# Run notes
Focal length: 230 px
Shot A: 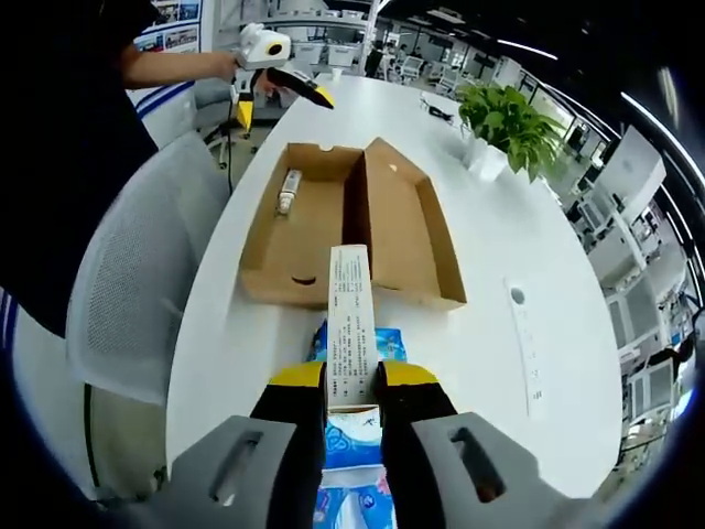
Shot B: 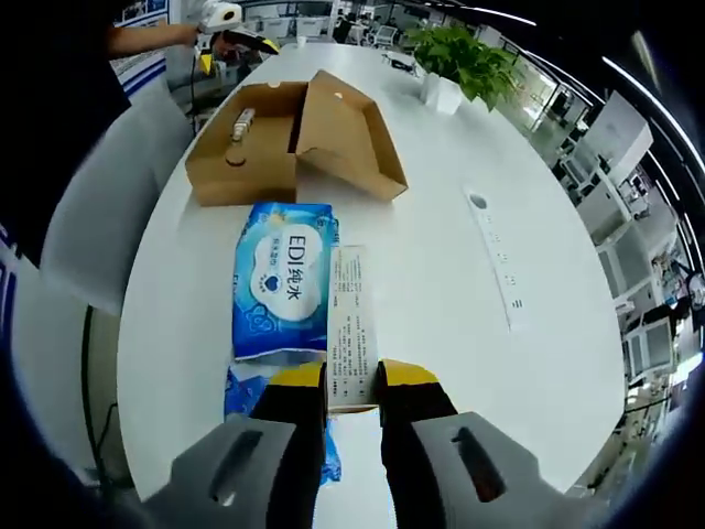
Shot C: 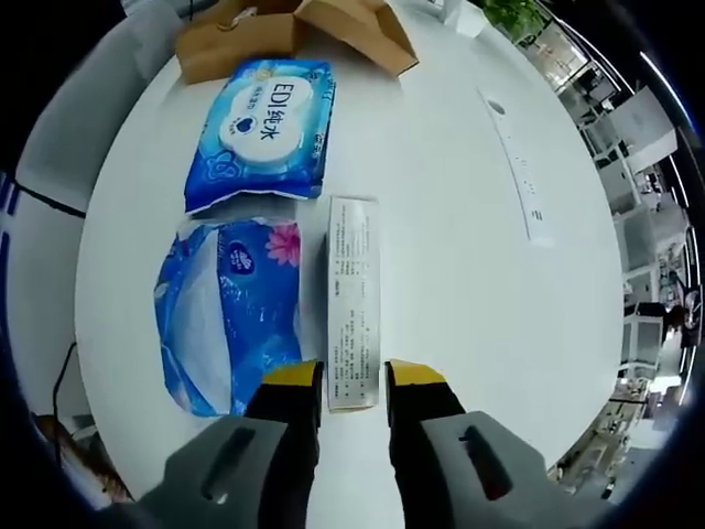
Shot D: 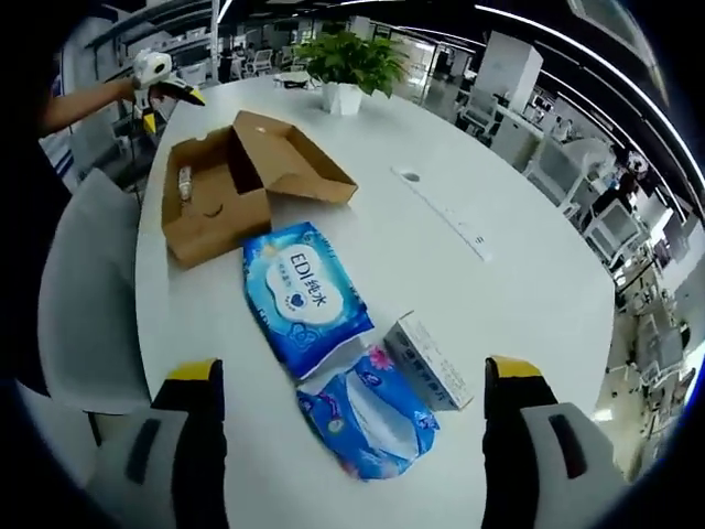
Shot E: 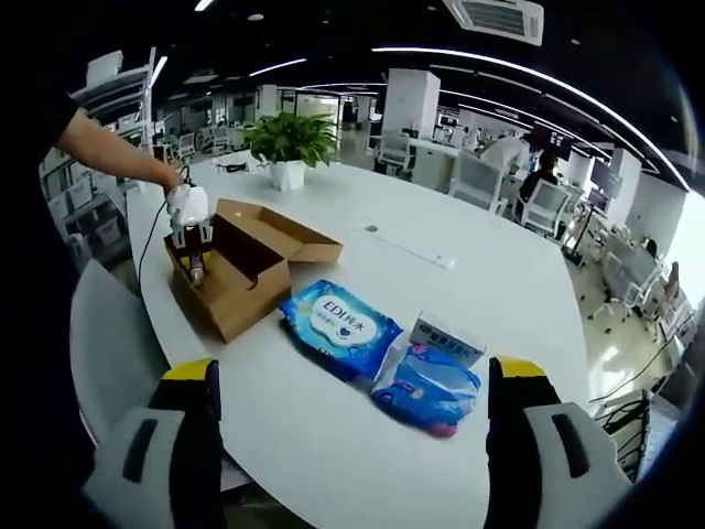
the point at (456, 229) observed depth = 728 millimetres
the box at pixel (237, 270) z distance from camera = 472 millimetres
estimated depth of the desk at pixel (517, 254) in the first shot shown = 465 millimetres
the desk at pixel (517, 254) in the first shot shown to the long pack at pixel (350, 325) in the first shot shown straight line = 524 millimetres
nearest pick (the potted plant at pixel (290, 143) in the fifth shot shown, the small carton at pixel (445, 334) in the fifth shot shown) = the small carton
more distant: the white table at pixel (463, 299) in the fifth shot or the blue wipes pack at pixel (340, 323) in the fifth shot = the white table
